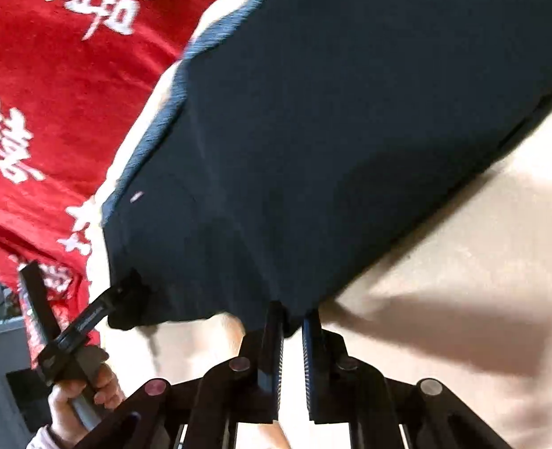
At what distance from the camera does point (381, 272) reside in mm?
128

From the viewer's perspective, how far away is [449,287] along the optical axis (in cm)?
10.6

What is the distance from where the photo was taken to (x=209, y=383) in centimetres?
6.6

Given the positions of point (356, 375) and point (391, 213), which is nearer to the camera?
point (356, 375)

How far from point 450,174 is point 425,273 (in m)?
0.048

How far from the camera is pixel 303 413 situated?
0.167m

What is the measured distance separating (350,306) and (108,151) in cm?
37.3

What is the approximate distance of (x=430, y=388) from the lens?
56 millimetres

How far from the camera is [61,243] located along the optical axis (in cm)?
55.6

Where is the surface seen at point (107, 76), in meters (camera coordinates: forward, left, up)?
(0.233, 0.192, 0.169)

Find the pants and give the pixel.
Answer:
[342,116]

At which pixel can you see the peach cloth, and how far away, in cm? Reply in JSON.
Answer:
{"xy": [521, 294], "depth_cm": 8.1}

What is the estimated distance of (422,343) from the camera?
4.44 inches

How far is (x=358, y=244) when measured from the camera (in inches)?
4.89

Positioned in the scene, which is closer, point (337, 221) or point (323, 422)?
point (323, 422)

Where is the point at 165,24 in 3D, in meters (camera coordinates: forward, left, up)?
(0.194, 0.107, 0.191)

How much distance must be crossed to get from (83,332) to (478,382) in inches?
12.80

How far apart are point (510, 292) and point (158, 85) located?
13.57 inches

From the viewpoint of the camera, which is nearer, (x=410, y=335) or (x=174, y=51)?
(x=410, y=335)
